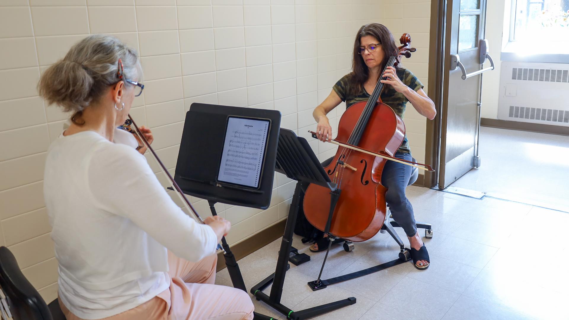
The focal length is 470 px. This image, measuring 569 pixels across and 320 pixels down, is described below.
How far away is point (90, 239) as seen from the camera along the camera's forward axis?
43.0 inches

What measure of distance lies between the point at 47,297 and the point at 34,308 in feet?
3.16

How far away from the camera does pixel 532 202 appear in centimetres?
312

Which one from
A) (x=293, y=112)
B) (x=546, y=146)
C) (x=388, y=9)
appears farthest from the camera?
(x=546, y=146)

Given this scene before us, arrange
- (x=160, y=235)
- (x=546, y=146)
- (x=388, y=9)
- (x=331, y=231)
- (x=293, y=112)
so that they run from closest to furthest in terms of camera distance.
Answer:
(x=160, y=235) → (x=331, y=231) → (x=293, y=112) → (x=388, y=9) → (x=546, y=146)

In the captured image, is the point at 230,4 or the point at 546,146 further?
the point at 546,146

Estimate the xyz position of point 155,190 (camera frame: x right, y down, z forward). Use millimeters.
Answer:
(-291, 68, 1056)

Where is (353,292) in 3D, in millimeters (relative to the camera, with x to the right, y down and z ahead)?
(322, 616, 2180)

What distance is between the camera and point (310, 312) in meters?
1.99

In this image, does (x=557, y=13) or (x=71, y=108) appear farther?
(x=557, y=13)

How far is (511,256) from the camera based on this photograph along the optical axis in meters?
2.44

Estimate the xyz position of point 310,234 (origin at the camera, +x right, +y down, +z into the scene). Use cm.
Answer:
(15, 43, 268)

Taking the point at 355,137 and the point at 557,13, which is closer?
the point at 355,137

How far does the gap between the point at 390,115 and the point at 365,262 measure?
0.81 meters

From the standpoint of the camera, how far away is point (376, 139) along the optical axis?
212 centimetres

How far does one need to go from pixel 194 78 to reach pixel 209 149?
0.51 m

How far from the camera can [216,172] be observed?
5.76 ft

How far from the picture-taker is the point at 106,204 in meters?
1.05

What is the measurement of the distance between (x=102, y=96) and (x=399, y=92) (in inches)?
62.0

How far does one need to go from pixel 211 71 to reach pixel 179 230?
1272 millimetres

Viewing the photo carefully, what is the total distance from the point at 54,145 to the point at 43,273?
33.0 inches

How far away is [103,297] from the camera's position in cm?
114

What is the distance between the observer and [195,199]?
224cm
